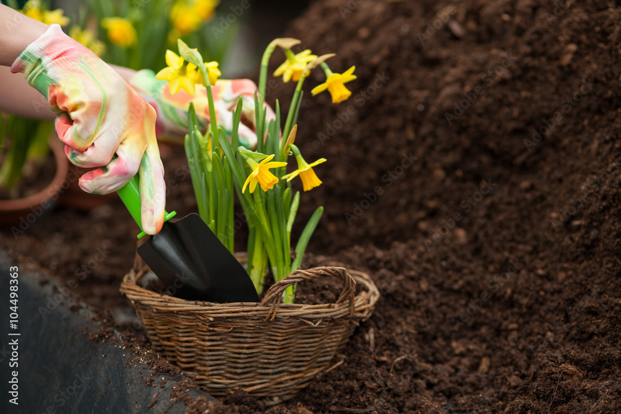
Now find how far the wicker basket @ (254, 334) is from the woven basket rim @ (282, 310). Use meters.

0.045 m

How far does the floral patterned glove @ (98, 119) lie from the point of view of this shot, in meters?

0.659 m

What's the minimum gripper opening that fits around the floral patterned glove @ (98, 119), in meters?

0.089 m

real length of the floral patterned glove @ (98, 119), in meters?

0.226 m

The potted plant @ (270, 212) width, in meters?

0.255 m

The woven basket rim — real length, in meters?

0.289 m

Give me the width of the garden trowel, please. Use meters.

0.081 m

